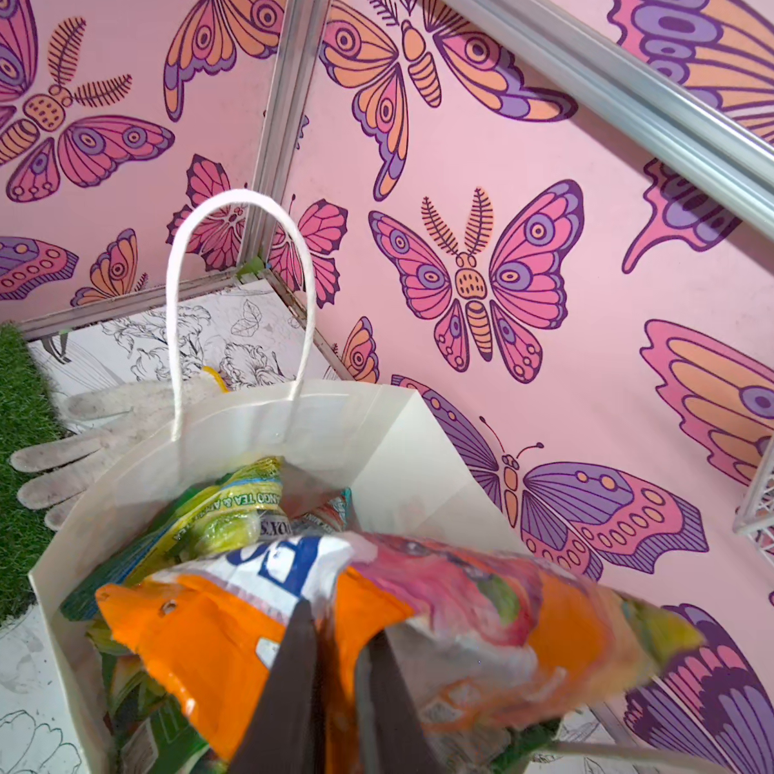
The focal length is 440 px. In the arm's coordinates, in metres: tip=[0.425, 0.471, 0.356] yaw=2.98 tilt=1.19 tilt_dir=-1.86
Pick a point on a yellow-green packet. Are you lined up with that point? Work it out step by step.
Yellow-green packet: pixel (234, 516)
Spot straight below the gripper: (326, 626)
Error right in the image ≈ -0.010 m
Error up in the image ≈ 0.077 m
Image right, in the arm's axes = (cos(yaw), sin(yaw)) = (cos(2.98), sin(2.98)) = (-0.987, 0.161)
Image up, in the arm's axes = (-sin(yaw), cos(yaw)) = (-0.161, -0.987)
Move = error right * image right + error up * image up = -0.010 * (-0.987, 0.161) + 0.077 * (-0.161, -0.987) = (-0.003, -0.078) m
New position = tip + move = (0.425, 0.471) + (-0.003, -0.078) = (0.422, 0.393) m
Length of the move = sqrt((-0.003)^2 + (-0.078)^2) = 0.078 m
Lined up (within 0.02 m)? 0.078 >= 0.02, so no
